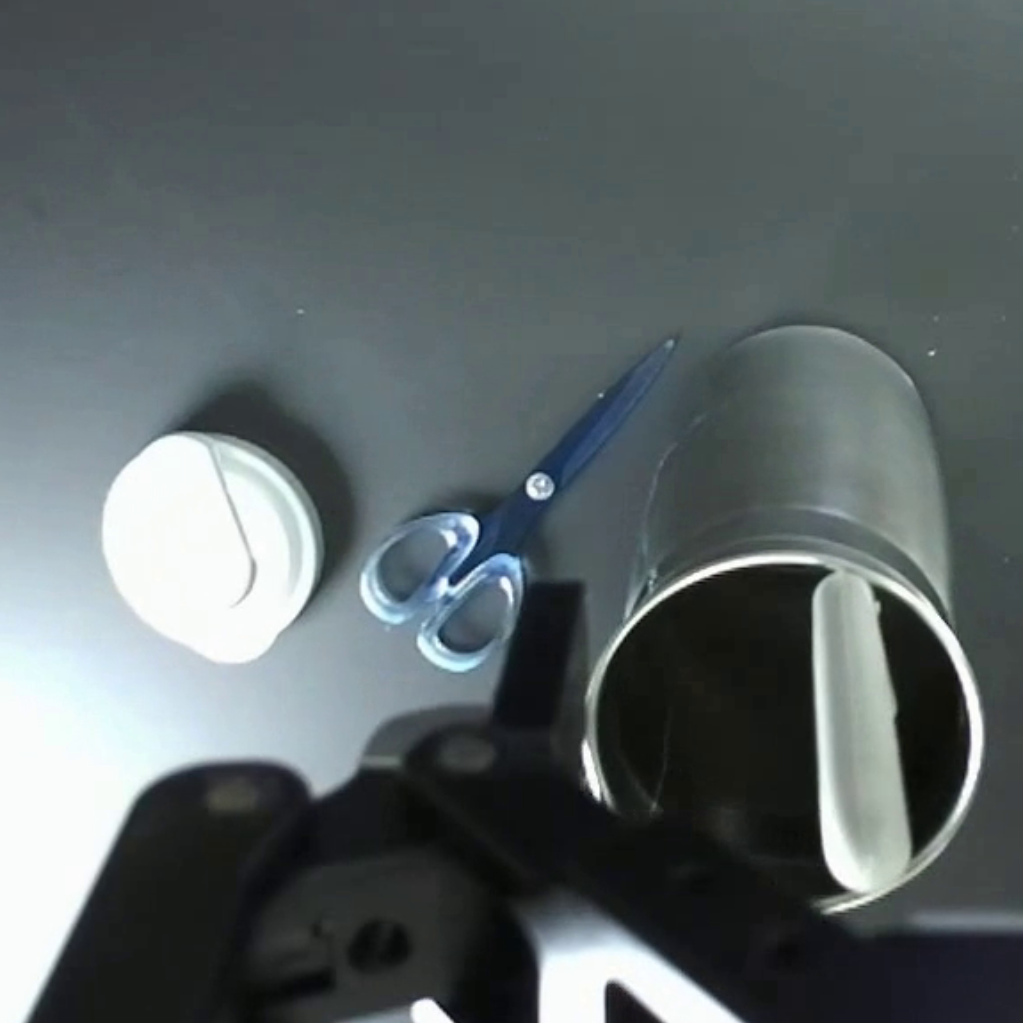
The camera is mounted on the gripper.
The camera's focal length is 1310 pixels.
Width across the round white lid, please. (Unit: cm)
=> 8.6cm
